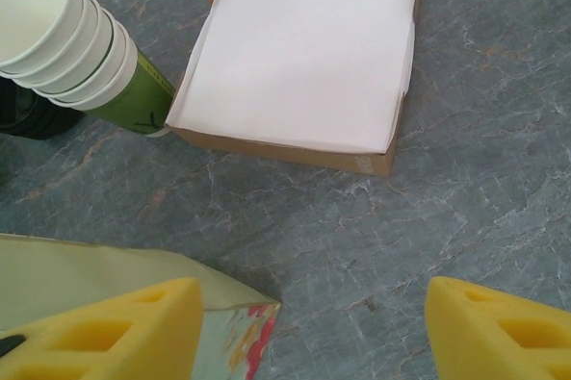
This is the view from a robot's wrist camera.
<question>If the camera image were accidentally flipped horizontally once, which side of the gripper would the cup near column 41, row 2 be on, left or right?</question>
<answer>Right.</answer>
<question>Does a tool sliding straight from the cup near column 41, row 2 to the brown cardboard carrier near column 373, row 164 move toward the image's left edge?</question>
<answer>No.</answer>
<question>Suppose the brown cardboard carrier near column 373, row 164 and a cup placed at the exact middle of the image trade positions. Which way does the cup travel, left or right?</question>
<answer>Right.</answer>
